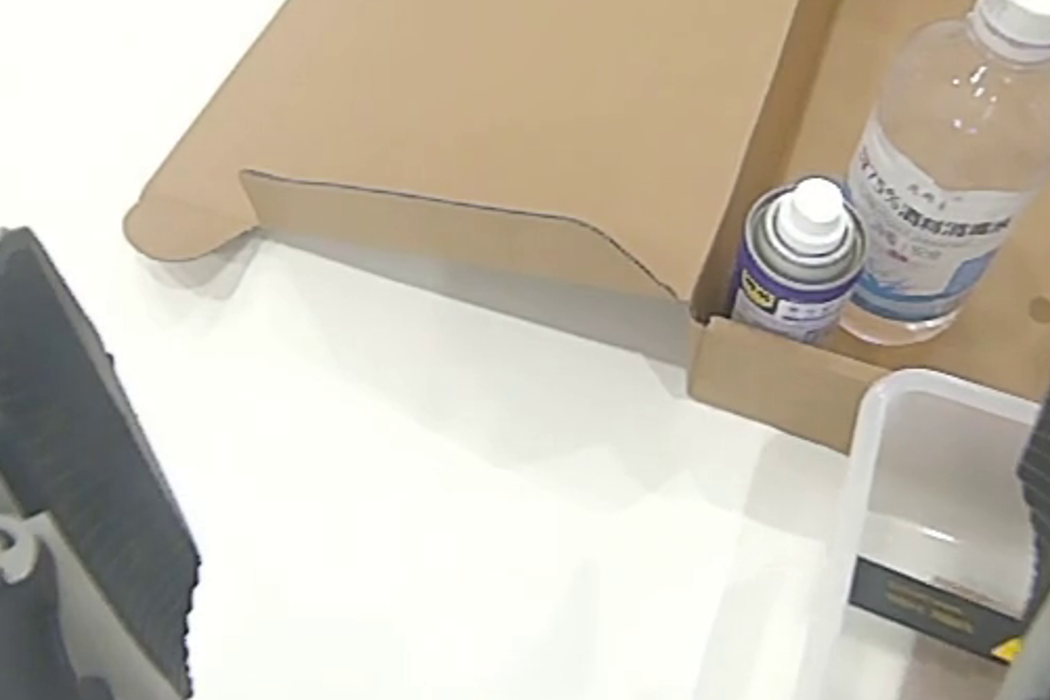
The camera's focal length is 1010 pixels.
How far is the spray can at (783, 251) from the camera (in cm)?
34.5
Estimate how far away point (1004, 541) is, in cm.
38.8
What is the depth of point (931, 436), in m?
0.344
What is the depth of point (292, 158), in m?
0.465
